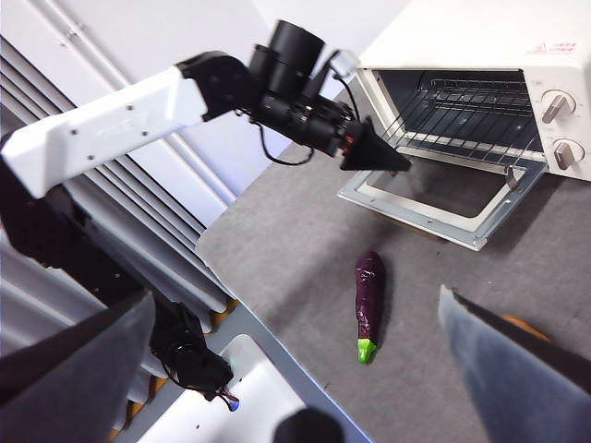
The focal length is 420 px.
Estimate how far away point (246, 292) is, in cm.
78.1
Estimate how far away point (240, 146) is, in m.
1.637
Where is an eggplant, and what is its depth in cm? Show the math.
Pixel: (370, 271)
Edges: (370, 251), (370, 357)
Size in pixels = 357 - 251 = 106 px
Real size ≈ 15.8 cm
Depth = focal length * real size / size in pixels = 420 * 15.8 / 106 = 62.6 cm
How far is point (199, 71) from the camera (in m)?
0.432
